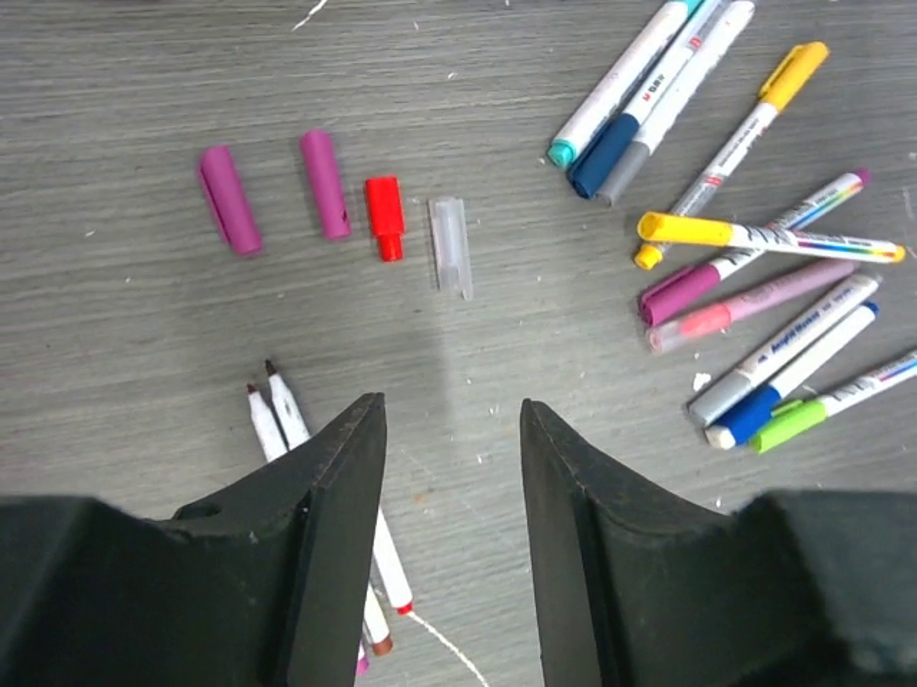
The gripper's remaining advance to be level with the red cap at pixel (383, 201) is 0.11 m.
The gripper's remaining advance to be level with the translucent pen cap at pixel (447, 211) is 0.11 m.
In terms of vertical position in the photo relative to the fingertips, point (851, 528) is further down.
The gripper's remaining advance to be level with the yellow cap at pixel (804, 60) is 0.19 m.
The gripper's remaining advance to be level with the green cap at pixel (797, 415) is 0.07 m.
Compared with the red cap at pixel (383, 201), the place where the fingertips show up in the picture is lower.
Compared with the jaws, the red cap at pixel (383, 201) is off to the left.
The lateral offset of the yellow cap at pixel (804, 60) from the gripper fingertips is 0.17 m right.
